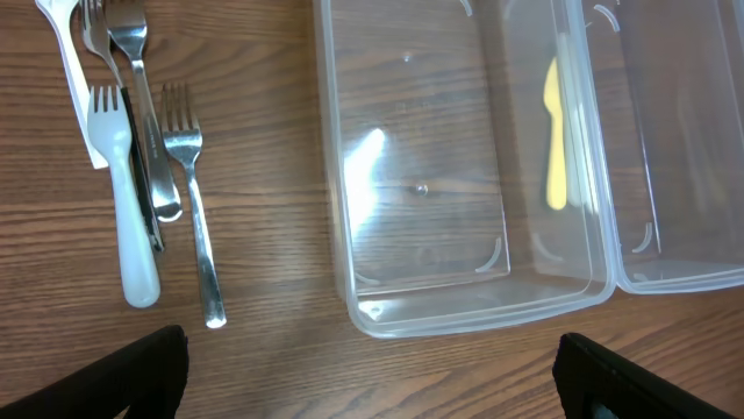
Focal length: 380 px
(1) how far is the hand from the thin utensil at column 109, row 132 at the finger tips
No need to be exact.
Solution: about 258 millimetres
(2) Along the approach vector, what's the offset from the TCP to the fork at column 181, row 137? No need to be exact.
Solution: about 197 millimetres
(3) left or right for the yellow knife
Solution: right
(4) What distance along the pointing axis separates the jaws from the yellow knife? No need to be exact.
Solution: about 279 millimetres
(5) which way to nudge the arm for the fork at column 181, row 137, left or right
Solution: left
